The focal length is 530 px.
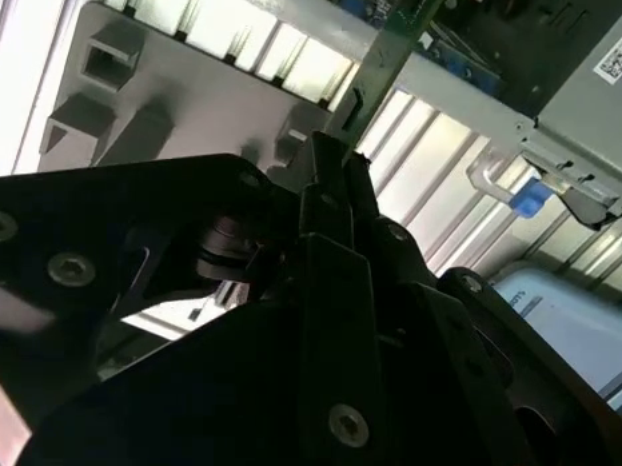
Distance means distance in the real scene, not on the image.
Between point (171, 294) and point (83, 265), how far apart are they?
1.14 inches

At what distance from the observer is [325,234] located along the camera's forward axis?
10.8 centimetres

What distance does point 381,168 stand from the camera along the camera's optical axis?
444 millimetres

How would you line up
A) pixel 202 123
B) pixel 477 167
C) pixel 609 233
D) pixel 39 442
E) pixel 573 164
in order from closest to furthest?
pixel 39 442 < pixel 573 164 < pixel 477 167 < pixel 202 123 < pixel 609 233

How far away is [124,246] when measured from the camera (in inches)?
3.25

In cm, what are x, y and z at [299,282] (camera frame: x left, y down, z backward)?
(0.2, 0.8, -8.9)

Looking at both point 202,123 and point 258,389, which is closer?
point 258,389

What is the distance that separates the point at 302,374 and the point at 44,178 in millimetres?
51

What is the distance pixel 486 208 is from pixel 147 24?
1.045 ft

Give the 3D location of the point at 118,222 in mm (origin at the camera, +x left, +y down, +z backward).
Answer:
(31, -2, -83)

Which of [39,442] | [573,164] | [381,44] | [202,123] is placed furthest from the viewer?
[202,123]

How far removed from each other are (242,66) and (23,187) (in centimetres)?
33.4

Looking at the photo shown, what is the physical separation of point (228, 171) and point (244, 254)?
18 mm

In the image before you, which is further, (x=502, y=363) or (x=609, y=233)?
(x=609, y=233)

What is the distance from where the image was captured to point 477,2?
1.113 ft

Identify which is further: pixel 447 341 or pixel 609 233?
pixel 609 233

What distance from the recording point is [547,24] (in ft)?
0.87

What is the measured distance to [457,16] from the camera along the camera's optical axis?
353mm

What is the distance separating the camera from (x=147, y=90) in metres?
0.40

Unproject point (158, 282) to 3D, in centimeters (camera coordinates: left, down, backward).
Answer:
(2.9, 0.9, -9.9)

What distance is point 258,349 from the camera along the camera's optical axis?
0.256 feet

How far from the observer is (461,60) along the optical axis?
26.4 cm
